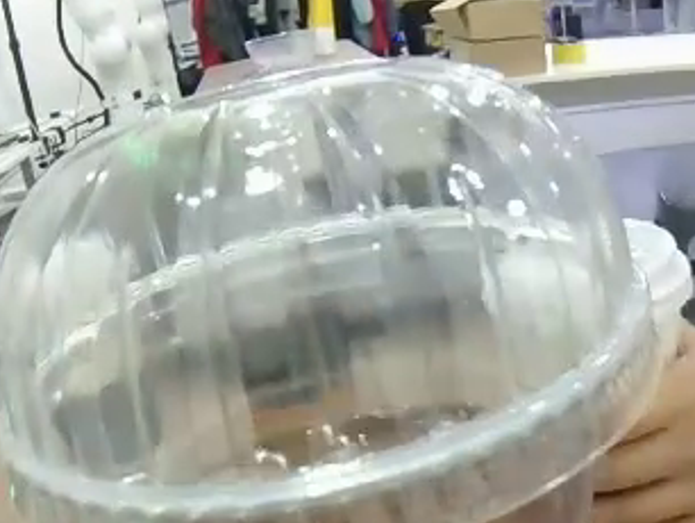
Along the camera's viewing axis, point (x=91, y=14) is 233 cm out.
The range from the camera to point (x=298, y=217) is 8 cm.
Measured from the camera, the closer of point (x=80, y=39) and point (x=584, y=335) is point (x=584, y=335).
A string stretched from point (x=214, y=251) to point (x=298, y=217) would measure 1 cm.
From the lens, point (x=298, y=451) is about 8 cm away.
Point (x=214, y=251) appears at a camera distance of 8 cm.
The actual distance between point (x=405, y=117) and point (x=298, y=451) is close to 4 cm.
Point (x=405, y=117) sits 9 cm from the camera.
